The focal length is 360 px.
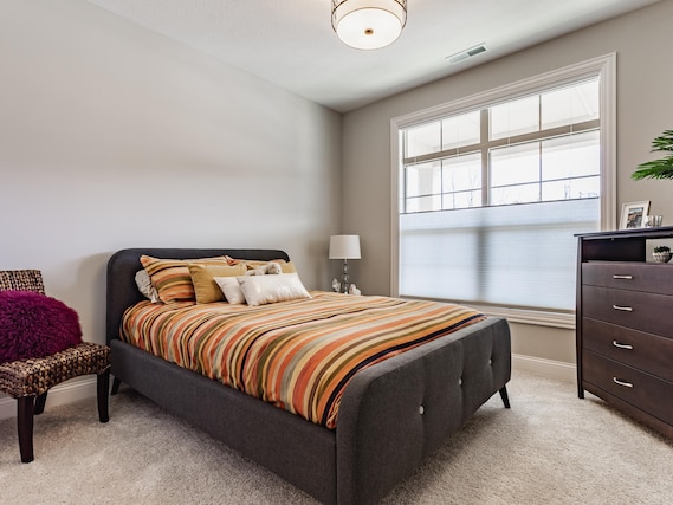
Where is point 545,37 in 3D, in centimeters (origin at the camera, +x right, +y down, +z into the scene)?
(169, -174, 291)

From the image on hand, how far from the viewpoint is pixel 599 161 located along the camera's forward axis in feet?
9.16

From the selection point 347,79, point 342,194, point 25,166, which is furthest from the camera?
point 342,194

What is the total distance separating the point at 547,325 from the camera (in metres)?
3.00

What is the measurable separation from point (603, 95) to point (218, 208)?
3.26m

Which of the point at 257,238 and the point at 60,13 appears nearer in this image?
the point at 60,13

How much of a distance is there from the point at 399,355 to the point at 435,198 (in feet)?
8.84

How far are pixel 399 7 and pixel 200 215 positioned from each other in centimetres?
220

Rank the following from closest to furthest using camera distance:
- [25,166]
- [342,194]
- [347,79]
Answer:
[25,166] < [347,79] < [342,194]

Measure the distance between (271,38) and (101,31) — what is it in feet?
3.96

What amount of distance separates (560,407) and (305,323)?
1.82 m

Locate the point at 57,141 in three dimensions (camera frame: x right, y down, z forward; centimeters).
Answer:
(-186, -74, 244)

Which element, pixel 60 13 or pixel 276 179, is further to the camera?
pixel 276 179

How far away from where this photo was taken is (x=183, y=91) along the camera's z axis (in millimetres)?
3066

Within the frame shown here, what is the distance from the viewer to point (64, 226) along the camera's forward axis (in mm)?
2467

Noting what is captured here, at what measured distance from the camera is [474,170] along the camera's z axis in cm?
353

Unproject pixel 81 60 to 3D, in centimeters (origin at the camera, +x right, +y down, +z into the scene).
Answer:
(-176, -132, 252)

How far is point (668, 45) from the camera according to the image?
246 centimetres

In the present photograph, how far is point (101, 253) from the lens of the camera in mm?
2637

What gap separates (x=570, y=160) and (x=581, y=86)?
589mm

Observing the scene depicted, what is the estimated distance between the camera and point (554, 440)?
6.31 ft

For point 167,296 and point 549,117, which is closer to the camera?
point 167,296

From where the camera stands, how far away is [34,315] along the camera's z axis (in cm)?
193
